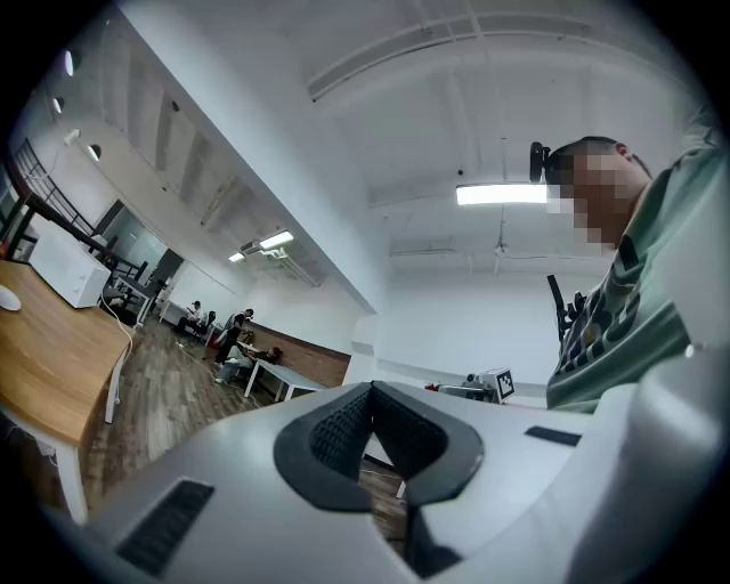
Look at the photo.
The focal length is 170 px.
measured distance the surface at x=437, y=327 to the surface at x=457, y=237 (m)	1.40
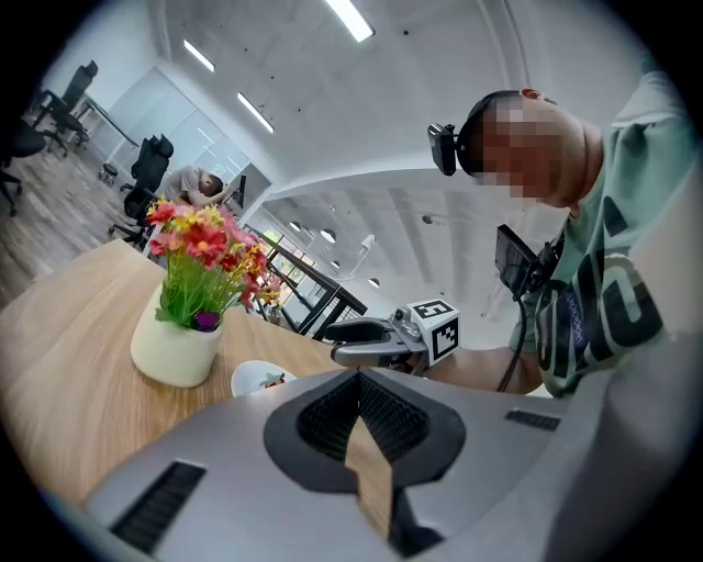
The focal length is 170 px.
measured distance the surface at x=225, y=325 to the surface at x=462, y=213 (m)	3.76
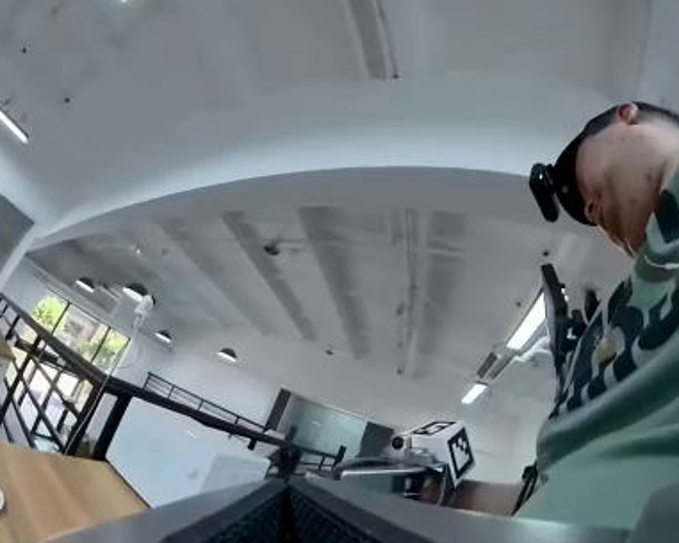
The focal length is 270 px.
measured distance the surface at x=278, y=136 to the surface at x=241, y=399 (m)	6.26
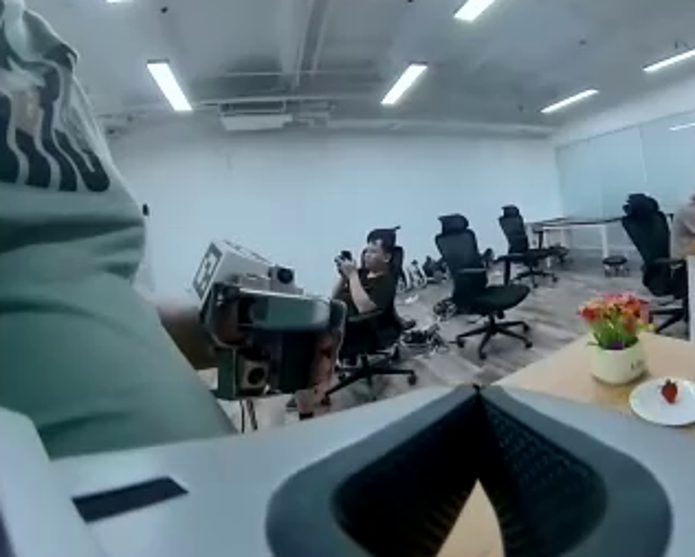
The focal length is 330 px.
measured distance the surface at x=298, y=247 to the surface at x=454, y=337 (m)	3.02
